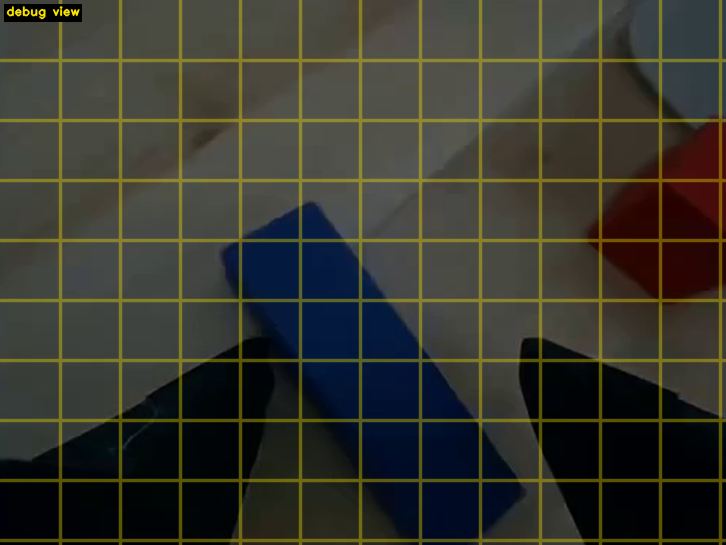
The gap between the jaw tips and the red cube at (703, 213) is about 7.4 centimeters.
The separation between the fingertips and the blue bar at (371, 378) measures 1.5 centimeters.
